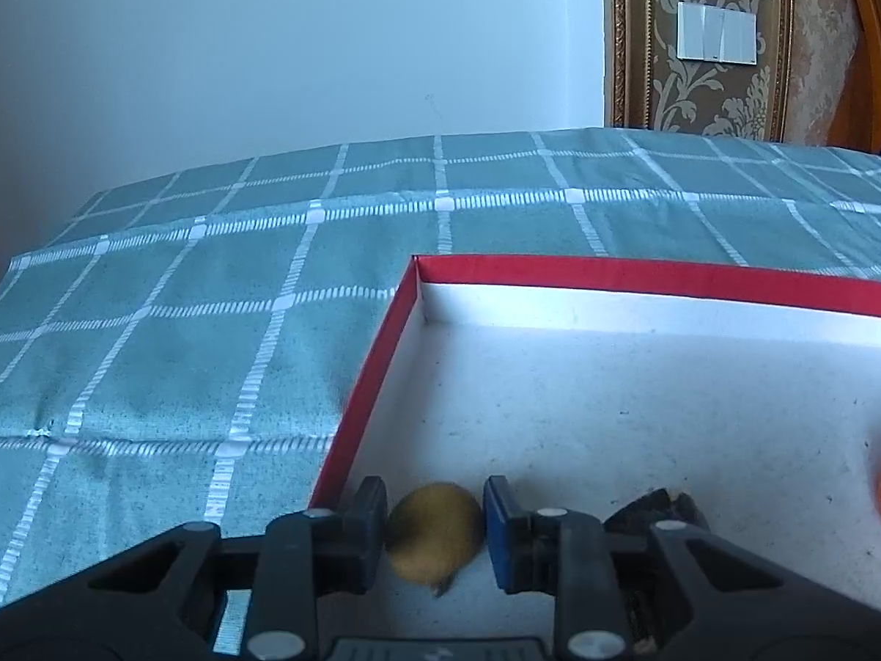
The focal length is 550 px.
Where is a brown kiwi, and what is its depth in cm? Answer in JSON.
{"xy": [435, 534], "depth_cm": 14.2}
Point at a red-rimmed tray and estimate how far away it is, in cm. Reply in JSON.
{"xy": [673, 277], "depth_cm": 22.8}
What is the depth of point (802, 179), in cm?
40.7
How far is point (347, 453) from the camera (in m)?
0.164
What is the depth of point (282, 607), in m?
0.069
